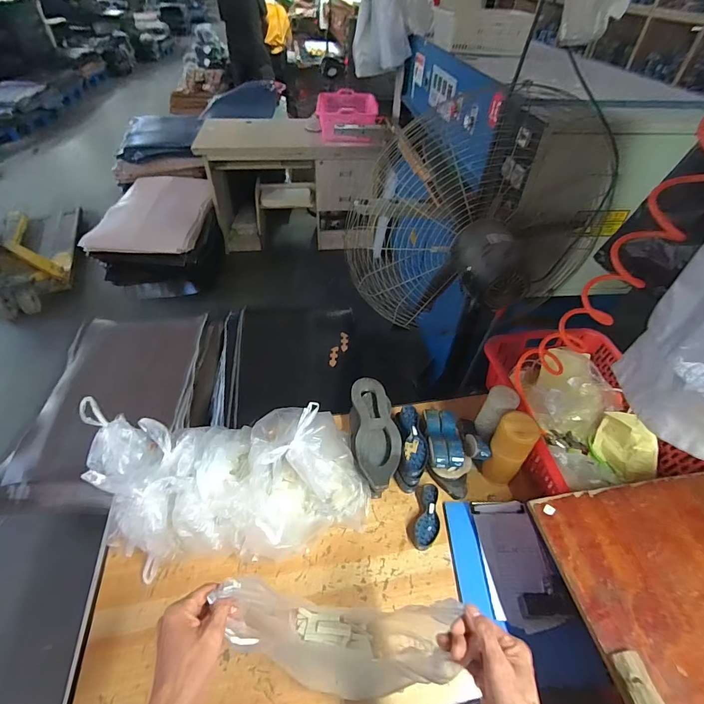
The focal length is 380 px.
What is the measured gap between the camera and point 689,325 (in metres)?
0.454

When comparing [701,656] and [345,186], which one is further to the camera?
[345,186]

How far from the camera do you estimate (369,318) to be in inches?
77.68

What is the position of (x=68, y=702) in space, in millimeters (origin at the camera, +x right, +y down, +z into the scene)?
(-467, 577, 626)

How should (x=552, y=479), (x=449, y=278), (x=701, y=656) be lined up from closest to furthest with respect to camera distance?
(x=701, y=656) < (x=552, y=479) < (x=449, y=278)

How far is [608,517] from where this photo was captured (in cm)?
64.2

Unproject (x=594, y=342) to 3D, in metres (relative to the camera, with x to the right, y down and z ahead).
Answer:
(0.660, -0.026, 1.034)

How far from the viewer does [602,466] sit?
874 millimetres

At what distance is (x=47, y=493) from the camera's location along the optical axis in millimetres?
1381

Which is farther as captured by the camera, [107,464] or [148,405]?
[148,405]

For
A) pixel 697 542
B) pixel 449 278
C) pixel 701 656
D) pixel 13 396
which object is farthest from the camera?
pixel 13 396

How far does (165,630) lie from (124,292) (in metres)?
2.387

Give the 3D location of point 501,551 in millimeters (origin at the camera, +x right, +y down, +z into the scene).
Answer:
(305, 408, 778)

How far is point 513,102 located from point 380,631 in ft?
4.243

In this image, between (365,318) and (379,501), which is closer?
(379,501)

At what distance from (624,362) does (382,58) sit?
2.145m

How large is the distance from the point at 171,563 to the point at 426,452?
1.884 ft

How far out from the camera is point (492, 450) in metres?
0.850

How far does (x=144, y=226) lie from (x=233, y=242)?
0.611m

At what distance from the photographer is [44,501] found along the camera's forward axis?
1.370 m

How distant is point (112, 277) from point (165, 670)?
2474 mm

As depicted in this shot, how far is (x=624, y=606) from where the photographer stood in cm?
55.6

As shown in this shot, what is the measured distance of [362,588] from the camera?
29.47 inches
